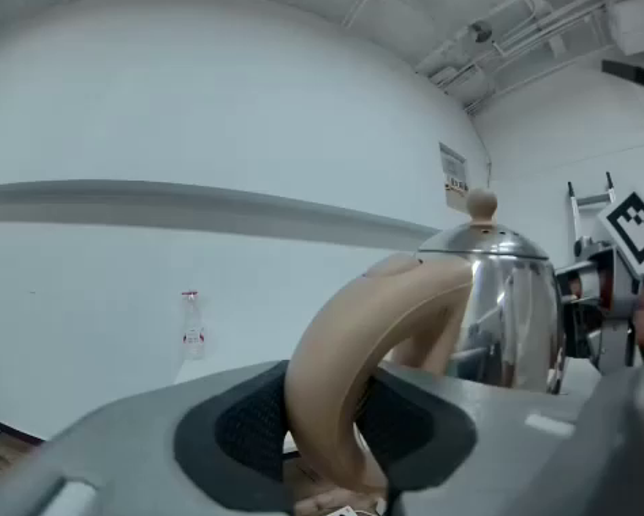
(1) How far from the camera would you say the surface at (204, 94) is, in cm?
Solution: 72.9
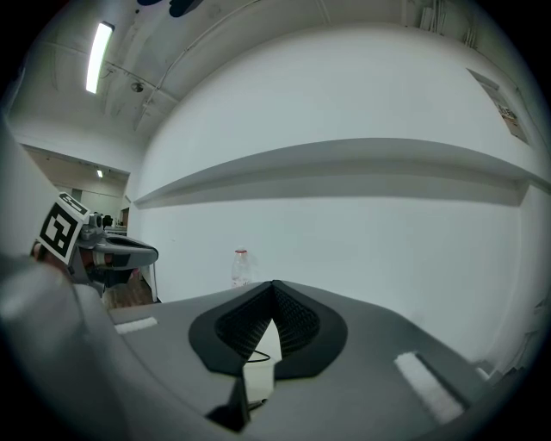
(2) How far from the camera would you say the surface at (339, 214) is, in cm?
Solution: 49.0
